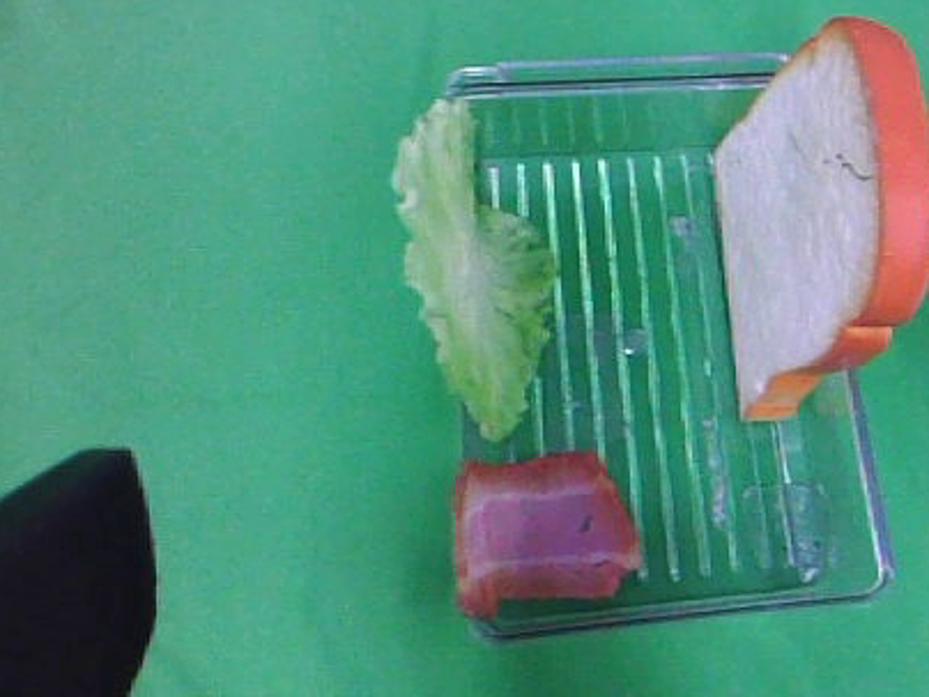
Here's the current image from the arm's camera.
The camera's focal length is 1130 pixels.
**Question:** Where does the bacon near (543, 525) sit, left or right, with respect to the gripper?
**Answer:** left

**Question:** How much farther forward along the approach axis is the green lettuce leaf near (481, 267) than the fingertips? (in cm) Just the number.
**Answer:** 27

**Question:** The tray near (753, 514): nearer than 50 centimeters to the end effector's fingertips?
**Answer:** yes

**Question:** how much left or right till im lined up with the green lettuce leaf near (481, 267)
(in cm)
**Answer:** left: 4

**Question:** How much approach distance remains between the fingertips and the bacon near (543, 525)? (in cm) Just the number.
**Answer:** 23

